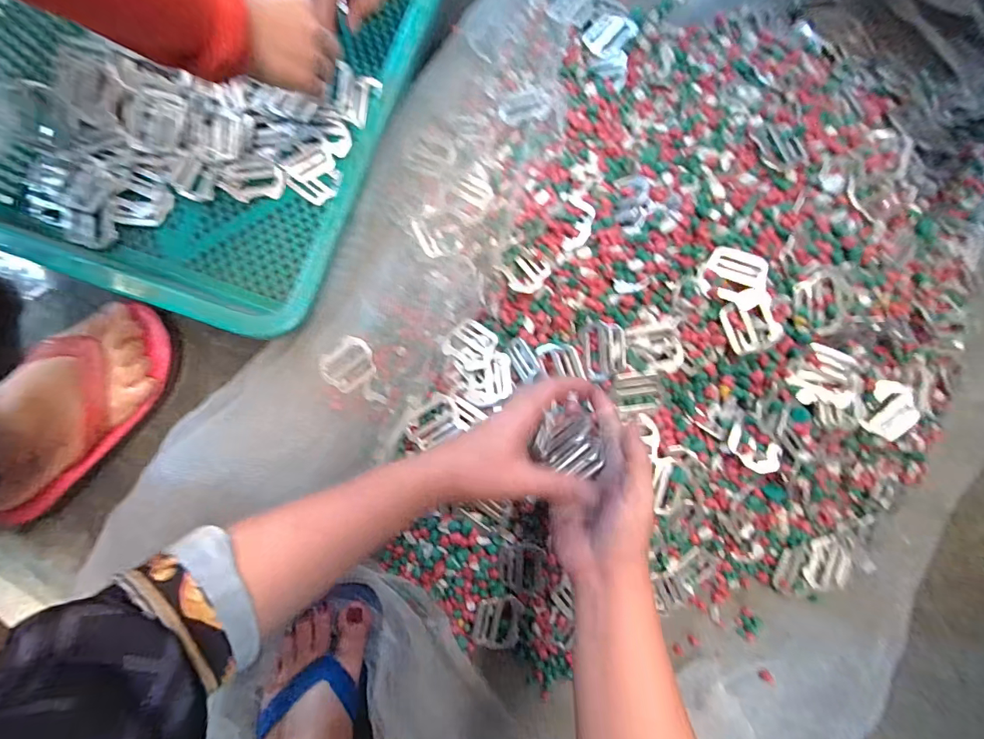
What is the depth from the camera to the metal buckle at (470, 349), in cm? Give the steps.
Edges: (450, 333), (492, 359)
Actual size across the view ≈ 5.3 cm
Size in pixels = √((492 − 450)² + (359 − 333)²) = 49 px
Focal length ≈ 440 px
Depth = focal length × actual size ÷ size in pixels = 440 × 5.3 ÷ 49 = 47.6 cm
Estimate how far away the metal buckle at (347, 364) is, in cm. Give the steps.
Edges: (325, 382), (369, 344)
Actual size across the view ≈ 6.1 cm
Size in pixels = √((369 − 325)² + (382 − 344)²) = 58 px
Depth = focal length × actual size ÷ size in pixels = 440 × 6.1 ÷ 58 = 46.3 cm
